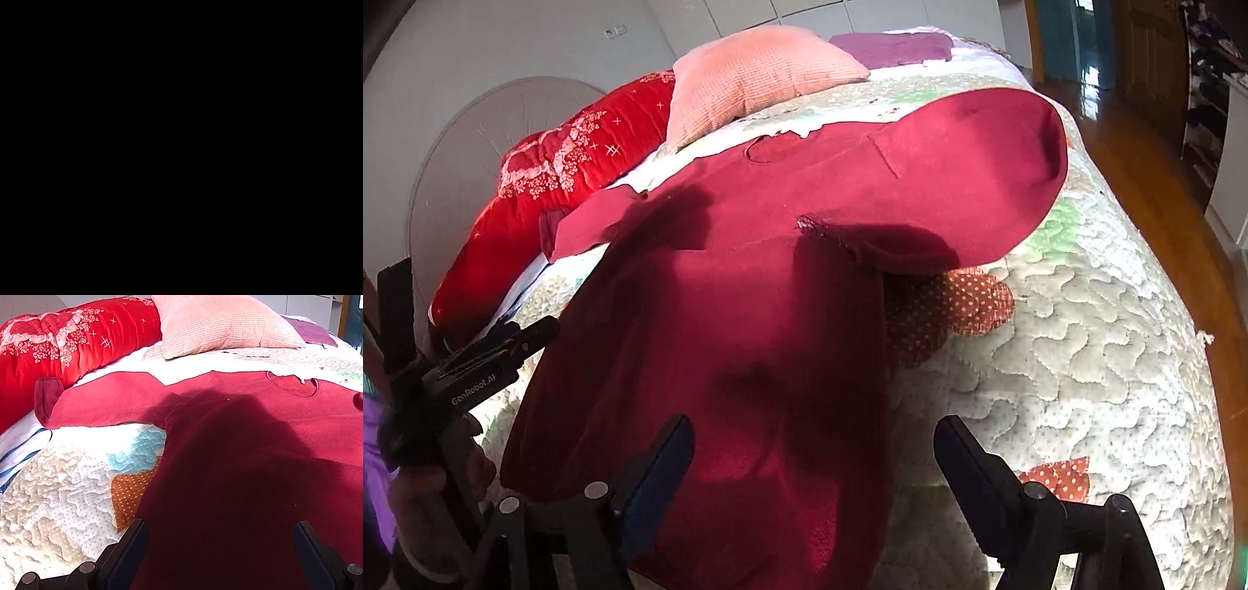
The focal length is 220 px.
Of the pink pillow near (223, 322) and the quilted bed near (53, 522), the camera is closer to the quilted bed.
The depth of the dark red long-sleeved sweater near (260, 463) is 20.5 cm.
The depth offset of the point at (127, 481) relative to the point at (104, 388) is -12.2 cm.
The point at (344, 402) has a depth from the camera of 31.6 cm.
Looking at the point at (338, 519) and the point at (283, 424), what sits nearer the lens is the point at (338, 519).
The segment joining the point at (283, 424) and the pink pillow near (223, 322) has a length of 36.8 cm.
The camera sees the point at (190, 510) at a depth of 17.7 cm.
